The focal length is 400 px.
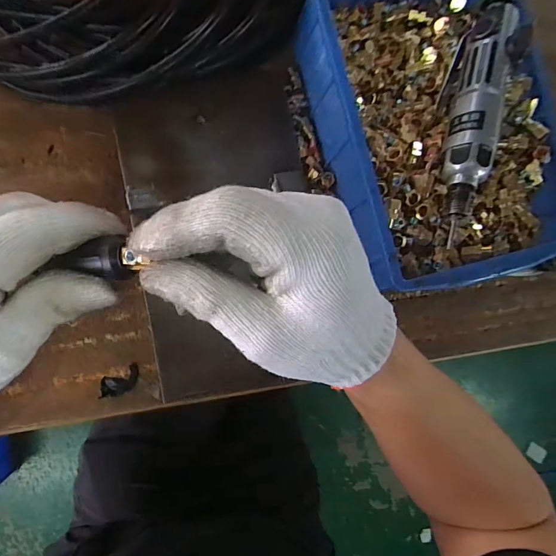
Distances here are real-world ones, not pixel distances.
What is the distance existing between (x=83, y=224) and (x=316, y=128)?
309 mm

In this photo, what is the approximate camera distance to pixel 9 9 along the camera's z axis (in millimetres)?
356

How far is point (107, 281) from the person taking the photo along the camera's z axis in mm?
193

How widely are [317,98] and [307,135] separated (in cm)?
3.4

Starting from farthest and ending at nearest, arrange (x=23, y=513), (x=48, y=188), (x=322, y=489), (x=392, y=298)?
(x=322, y=489) > (x=23, y=513) > (x=392, y=298) > (x=48, y=188)

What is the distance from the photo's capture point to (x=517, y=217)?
1.370 ft

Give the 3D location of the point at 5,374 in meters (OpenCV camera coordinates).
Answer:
(-0.139, 0.049, 0.181)

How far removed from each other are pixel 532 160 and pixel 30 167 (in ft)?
1.527

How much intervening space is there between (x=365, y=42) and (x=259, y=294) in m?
0.346

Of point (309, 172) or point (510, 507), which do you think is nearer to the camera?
point (510, 507)

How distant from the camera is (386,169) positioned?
0.386 m

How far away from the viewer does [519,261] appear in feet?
1.293

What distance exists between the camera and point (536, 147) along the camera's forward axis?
427 mm

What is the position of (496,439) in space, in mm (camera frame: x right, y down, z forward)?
(163, 126, 310)

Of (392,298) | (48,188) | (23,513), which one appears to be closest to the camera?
(48,188)

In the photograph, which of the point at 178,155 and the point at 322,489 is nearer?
the point at 178,155

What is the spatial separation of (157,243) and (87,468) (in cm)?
37.5

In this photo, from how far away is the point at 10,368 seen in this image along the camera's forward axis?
0.181m

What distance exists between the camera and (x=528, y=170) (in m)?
0.431

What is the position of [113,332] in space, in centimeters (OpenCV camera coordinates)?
(-15.6, 5.3, 35.3)

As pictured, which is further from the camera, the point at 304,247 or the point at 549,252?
the point at 549,252

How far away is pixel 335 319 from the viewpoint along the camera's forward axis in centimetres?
18.8

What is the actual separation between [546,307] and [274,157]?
0.367 metres
